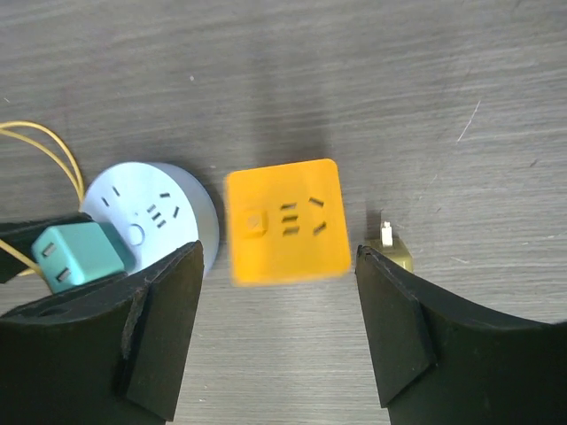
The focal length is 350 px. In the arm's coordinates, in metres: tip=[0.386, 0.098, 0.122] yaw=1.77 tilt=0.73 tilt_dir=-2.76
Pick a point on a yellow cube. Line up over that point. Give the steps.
Yellow cube: at (288, 236)
Going straight down, the gripper lands at: (287, 239)
Error right in the picture ≈ 0.000 m
Error up in the picture ≈ 0.002 m
Picture right, in the arm's axes = (cos(yaw), sin(yaw)) = (cos(1.77), sin(1.77)) = (-0.198, 0.980)
Picture up, in the arm's axes = (-sin(yaw), cos(yaw)) = (-0.980, -0.198)
Move = error right * picture right + error up * picture up = 0.000 * (-0.198, 0.980) + 0.002 * (-0.980, -0.198) = (-0.002, 0.000) m
New position = tip + move = (0.386, 0.098) + (-0.002, 0.000) = (0.384, 0.098) m
Length of the move = sqrt((-0.002)^2 + 0.000^2) = 0.002 m
Lined up before moving (within 0.02 m)? 0.002 < 0.02, so yes
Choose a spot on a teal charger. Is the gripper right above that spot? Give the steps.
Teal charger: at (73, 254)
Going straight down, the gripper lands at: (287, 239)
Error right in the picture ≈ -0.127 m
Error up in the picture ≈ -0.015 m
Picture right, in the arm's axes = (cos(yaw), sin(yaw)) = (cos(1.77), sin(1.77)) = (-0.198, 0.980)
Picture up, in the arm's axes = (-sin(yaw), cos(yaw)) = (-0.980, -0.198)
Move = error right * picture right + error up * picture up = -0.127 * (-0.198, 0.980) + (-0.015) * (-0.980, -0.198) = (0.040, -0.121) m
New position = tip + move = (0.386, 0.098) + (0.040, -0.121) = (0.426, -0.023) m
Length of the move = sqrt(0.040^2 + (-0.121)^2) = 0.127 m
Lined up (within 0.02 m)? 0.127 >= 0.02, so no
